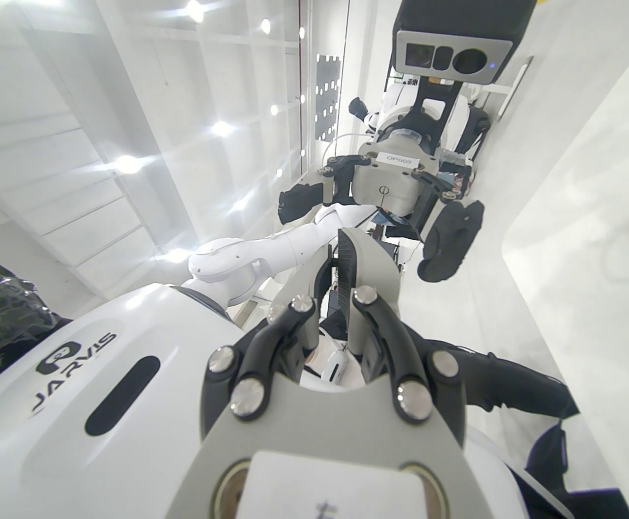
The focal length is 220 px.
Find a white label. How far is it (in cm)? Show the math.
Position in the image: (285, 485)
Edge pixels: (245, 485), (422, 485)
Apparent size = 422 - 245 = 177 px
Real size: about 3.8 cm
Distance from the camera = focal length * real size / apparent size = 220 * 3.8 / 177 = 4.7 cm
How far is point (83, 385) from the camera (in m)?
0.211
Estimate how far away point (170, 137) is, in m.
3.562
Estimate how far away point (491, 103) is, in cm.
236.7
